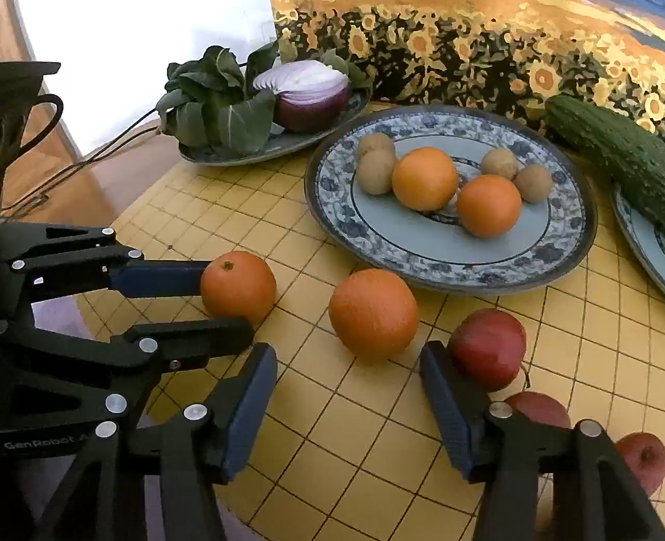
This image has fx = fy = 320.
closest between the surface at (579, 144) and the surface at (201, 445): the surface at (201, 445)
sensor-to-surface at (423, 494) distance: 9.1 cm
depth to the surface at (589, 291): 12.6 cm
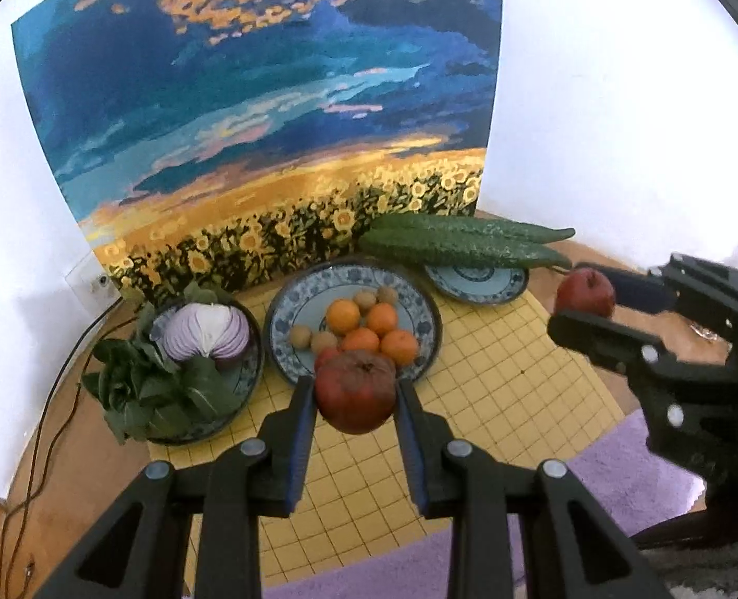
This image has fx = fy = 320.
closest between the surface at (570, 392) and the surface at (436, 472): the surface at (436, 472)
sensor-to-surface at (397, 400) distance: 10.7 cm
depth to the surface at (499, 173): 41.7 cm
